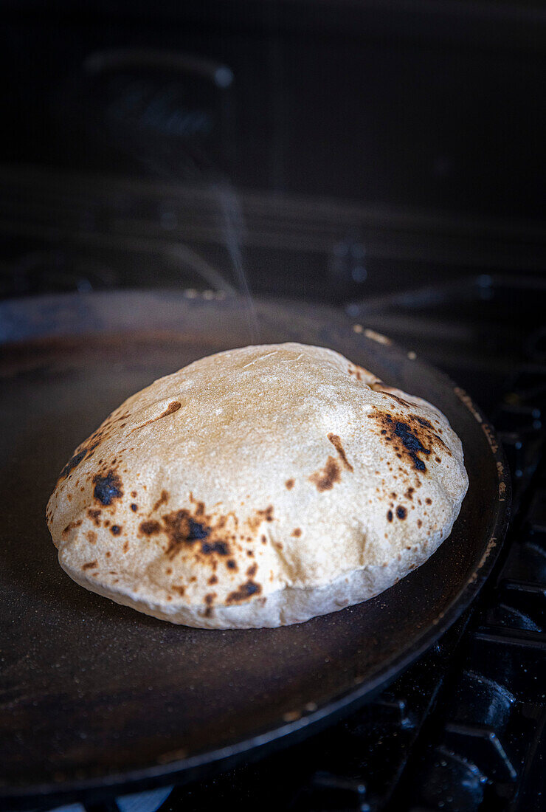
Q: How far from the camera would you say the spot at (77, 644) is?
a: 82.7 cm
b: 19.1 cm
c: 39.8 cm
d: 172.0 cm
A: c
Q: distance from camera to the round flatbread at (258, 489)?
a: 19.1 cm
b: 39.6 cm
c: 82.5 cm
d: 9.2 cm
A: b
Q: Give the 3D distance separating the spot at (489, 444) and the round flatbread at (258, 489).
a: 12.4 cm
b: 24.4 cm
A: a
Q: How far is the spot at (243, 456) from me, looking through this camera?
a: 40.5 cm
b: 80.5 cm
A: a
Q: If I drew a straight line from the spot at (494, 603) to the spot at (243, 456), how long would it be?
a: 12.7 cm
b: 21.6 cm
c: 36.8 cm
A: a
